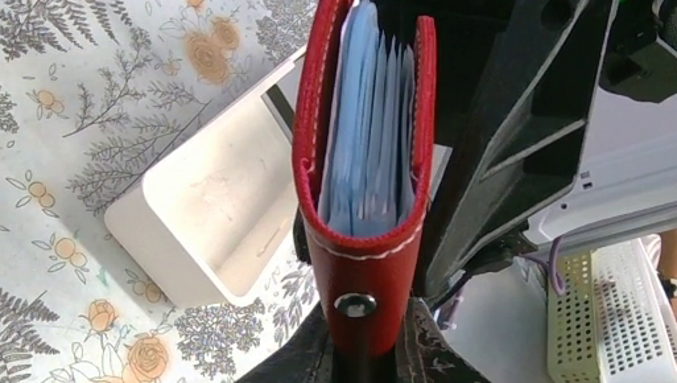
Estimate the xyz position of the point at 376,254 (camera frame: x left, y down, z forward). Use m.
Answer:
(-0.006, 0.009, 0.083)

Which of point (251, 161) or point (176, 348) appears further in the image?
point (251, 161)

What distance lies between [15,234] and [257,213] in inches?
7.27

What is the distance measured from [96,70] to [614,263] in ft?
2.715

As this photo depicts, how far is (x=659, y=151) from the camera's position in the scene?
1.518ft

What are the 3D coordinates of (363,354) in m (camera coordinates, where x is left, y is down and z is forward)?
(-0.005, 0.031, 0.105)

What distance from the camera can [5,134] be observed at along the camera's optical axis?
33.7 cm

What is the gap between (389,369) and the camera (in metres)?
0.114

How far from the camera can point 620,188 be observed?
47.3cm

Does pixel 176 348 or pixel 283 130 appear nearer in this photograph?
pixel 176 348

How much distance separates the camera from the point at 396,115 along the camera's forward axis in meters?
0.104

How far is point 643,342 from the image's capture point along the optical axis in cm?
75.6

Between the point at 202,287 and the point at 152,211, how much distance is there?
0.183 ft

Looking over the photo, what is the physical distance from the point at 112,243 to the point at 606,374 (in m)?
0.700

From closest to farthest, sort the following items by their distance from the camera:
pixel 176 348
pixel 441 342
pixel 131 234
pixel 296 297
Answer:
pixel 441 342
pixel 131 234
pixel 176 348
pixel 296 297

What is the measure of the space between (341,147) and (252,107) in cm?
42.6

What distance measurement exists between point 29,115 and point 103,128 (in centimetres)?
4.6

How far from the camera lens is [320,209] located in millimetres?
88

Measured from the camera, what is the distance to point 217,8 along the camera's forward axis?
0.520 metres

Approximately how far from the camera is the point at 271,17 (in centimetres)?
58.1

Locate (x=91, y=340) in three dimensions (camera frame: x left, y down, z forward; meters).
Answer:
(0.142, 0.086, 0.331)

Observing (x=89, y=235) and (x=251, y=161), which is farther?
(x=251, y=161)

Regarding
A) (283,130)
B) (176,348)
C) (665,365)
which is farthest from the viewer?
(665,365)
